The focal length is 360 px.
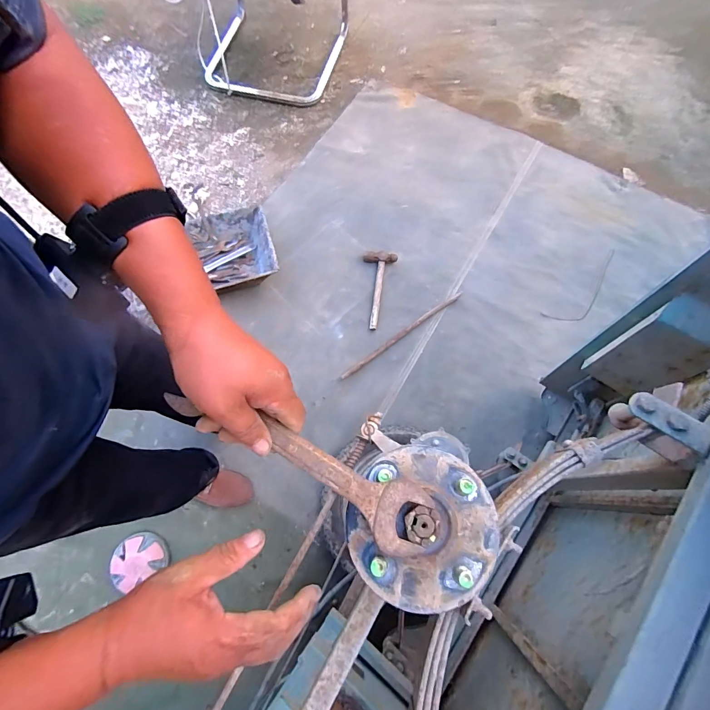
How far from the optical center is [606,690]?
326 millimetres

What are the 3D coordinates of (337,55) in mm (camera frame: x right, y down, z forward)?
(-80, -1403, 1673)

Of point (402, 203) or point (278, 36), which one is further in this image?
point (278, 36)

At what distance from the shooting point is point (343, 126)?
1.552 m

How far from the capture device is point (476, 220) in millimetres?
1389

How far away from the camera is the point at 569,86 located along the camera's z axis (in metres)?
1.563

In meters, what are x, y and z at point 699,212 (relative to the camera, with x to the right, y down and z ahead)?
(1.338, -0.555, 1.387)

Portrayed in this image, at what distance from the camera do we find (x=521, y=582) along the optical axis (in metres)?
0.806

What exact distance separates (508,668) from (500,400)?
2.288 feet

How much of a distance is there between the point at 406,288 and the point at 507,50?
133.6 cm

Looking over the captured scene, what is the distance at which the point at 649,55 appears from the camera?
1.588 meters

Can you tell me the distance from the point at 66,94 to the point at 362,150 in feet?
4.795

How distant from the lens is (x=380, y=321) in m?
1.234

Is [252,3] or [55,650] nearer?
[55,650]

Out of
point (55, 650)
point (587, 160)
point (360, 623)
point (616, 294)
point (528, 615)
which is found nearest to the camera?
point (55, 650)

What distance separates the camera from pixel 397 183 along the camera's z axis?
1439 millimetres

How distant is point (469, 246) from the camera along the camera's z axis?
1.350 m

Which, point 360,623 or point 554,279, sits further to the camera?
point 554,279

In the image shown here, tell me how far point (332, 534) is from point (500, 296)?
0.964 metres

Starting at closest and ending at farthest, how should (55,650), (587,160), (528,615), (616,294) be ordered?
(55,650) < (528,615) < (616,294) < (587,160)

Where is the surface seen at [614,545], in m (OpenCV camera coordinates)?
(0.446, 0.327, 0.612)

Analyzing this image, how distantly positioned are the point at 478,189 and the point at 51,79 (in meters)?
1.479

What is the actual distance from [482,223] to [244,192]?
958 millimetres
